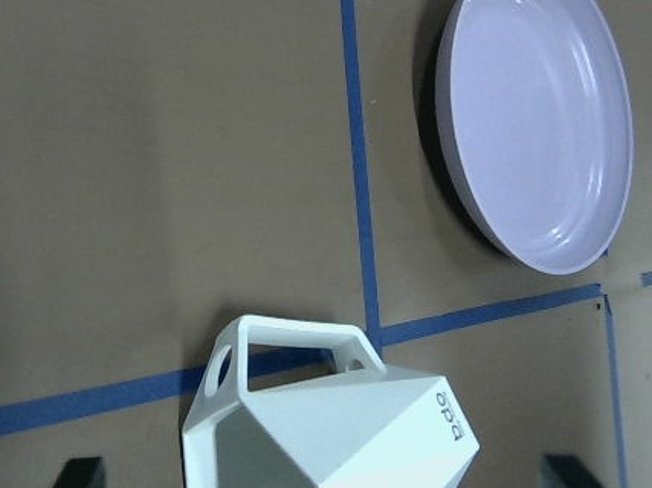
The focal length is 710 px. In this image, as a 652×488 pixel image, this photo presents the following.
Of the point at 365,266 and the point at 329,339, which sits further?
the point at 365,266

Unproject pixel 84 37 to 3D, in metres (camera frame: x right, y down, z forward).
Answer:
(-0.093, -0.080, 0.264)

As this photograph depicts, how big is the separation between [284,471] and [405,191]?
7.15 inches

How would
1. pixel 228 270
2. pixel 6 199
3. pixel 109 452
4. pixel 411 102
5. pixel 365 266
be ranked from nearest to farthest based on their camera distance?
pixel 6 199 < pixel 109 452 < pixel 228 270 < pixel 365 266 < pixel 411 102

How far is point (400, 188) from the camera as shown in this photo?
0.383m

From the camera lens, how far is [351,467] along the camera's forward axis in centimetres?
25.2

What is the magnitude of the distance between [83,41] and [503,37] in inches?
10.88

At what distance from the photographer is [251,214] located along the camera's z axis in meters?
0.316

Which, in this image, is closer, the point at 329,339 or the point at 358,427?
the point at 358,427

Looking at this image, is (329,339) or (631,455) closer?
(329,339)

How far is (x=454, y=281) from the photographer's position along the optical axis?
0.411 metres

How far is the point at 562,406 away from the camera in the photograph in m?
0.482

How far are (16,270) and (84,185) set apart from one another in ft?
0.135

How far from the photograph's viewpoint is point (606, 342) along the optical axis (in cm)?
52.5

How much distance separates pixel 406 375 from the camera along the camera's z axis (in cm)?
30.6

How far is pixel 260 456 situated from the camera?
10.22 inches

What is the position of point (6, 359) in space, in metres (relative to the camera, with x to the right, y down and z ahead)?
(-0.111, 0.040, 0.242)

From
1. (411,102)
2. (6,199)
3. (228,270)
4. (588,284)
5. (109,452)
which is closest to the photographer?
(6,199)

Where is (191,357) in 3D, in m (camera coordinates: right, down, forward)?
(-0.056, 0.047, 0.292)

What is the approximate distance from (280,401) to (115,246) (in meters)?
0.087

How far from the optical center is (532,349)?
461 millimetres

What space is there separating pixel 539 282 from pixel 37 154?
333mm

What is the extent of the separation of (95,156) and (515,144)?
0.277 metres
